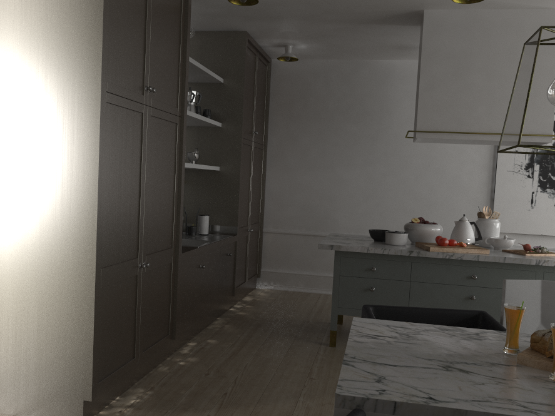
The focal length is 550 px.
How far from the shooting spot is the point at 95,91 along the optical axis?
239cm

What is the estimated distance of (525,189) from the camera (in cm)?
526

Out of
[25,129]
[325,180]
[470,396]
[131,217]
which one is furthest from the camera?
[325,180]

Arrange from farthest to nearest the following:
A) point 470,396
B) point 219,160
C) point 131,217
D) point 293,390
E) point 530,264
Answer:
point 219,160
point 530,264
point 293,390
point 131,217
point 470,396

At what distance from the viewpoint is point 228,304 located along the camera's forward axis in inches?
188

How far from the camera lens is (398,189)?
5523mm

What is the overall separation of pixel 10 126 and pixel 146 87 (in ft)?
2.27

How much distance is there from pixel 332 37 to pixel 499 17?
1.42 m

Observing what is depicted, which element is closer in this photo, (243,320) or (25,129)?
(25,129)

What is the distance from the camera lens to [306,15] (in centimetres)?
416

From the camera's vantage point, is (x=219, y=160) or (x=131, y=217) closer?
(x=131, y=217)

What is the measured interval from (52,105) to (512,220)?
435 centimetres

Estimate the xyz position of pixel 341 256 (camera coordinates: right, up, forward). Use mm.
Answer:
(441, -330, 3792)

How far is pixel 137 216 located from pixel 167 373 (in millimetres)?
952

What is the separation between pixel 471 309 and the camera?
3645mm

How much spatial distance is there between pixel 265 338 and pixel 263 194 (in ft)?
6.83

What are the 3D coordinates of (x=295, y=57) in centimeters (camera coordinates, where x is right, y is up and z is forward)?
(17, 138, 509)

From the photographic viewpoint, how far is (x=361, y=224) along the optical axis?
18.4ft

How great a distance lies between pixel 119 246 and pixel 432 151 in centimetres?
365

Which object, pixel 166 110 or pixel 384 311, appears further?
pixel 166 110

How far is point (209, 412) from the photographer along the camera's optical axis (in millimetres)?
2661

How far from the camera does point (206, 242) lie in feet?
13.9

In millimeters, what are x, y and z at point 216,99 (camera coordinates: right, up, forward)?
(-524, 930, 4757)
